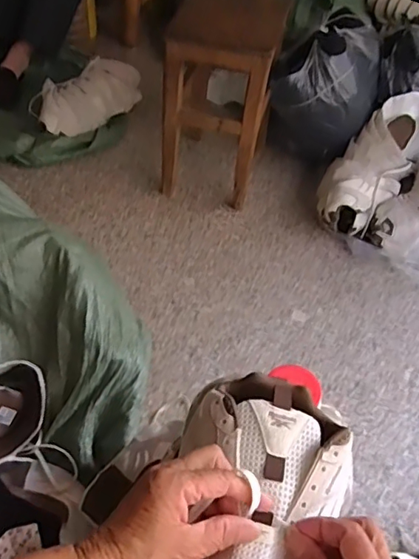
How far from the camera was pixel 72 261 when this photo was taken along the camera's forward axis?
85.1cm

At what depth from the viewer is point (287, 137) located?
140.9cm

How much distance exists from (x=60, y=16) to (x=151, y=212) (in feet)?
2.392

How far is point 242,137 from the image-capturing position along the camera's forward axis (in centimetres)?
115.3

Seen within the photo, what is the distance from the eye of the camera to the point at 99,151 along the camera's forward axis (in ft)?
4.556

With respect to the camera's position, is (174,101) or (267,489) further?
(174,101)

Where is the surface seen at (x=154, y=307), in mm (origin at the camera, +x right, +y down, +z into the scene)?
(-116, 58, 1080)

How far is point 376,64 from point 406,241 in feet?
1.560

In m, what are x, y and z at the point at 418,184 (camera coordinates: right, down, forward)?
(0.507, -0.230, 1.264)

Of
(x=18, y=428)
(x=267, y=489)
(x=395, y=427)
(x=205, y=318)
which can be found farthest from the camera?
(x=205, y=318)

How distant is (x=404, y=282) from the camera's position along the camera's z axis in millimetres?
1206

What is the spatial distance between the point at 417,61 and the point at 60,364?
1.124m

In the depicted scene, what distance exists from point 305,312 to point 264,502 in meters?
0.757

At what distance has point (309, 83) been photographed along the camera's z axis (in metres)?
1.230

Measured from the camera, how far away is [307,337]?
1066 millimetres

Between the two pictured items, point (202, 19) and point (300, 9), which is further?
point (300, 9)

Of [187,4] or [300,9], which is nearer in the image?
[187,4]

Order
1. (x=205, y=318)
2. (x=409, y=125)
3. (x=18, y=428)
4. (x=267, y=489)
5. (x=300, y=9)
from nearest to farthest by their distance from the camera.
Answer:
(x=267, y=489) → (x=18, y=428) → (x=205, y=318) → (x=409, y=125) → (x=300, y=9)

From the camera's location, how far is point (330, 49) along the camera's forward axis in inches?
48.09

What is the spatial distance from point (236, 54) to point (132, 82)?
1.777ft

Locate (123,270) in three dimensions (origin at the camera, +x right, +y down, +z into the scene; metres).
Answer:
(-0.191, -0.020, 1.139)

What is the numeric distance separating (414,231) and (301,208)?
28.7 centimetres

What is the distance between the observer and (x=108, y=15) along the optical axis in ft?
5.808
